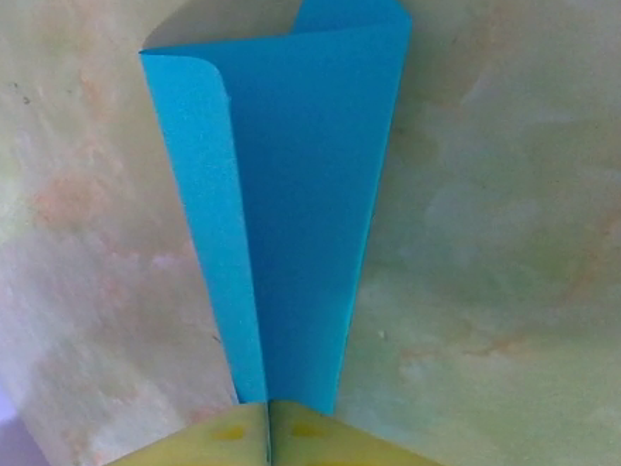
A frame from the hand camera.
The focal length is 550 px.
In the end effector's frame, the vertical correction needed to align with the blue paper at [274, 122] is 5 centimeters up.
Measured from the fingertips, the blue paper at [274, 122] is 5 centimeters away.
